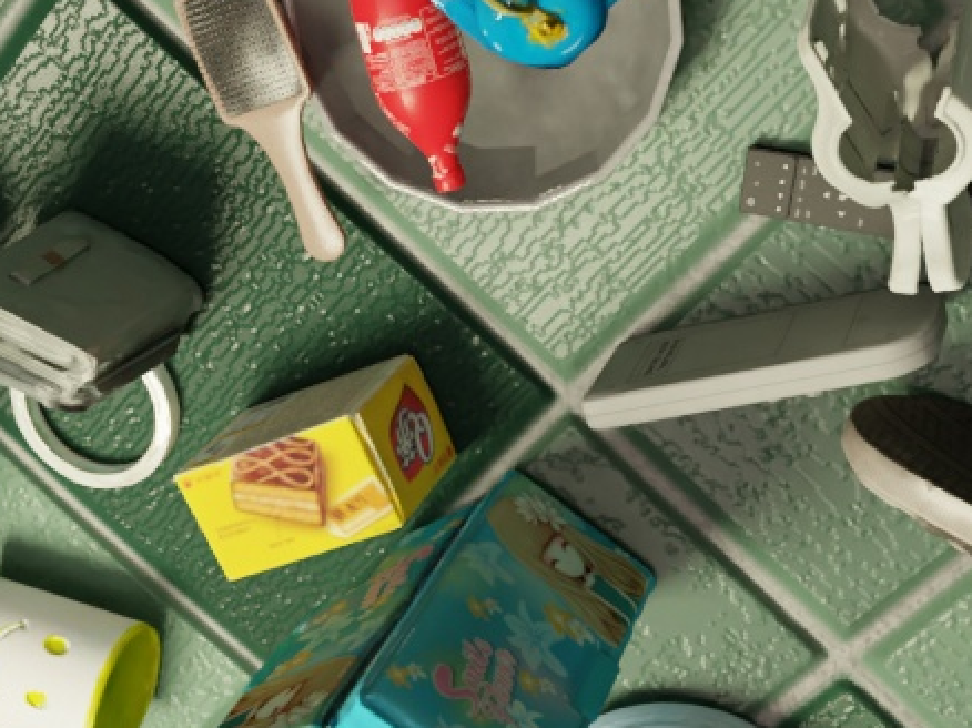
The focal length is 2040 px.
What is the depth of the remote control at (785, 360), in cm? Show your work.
Edge pixels: (587, 390), (944, 323)
Physical size across the view ~ 15.7 cm
Apparent size = sqrt((944 - 587)**2 + (390 - 323)**2) = 363 px
Depth = focal length * physical size / apparent size = 2040 * 15.7 / 363 = 88.2 cm
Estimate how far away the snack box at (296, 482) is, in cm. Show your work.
Edge pixels: (193, 519), (447, 427)
Physical size across the view ~ 13.0 cm
Apparent size = sqrt((447 - 193)**2 + (519 - 427)**2) = 270 px
Depth = focal length * physical size / apparent size = 2040 * 13.0 / 270 = 98.2 cm
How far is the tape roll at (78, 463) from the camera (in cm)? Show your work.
Edge pixels: (12, 419), (181, 419)
Physical size across the view ~ 8.8 cm
Apparent size = 181 - 12 = 169 px
Depth = focal length * physical size / apparent size = 2040 * 8.8 / 169 = 106.2 cm
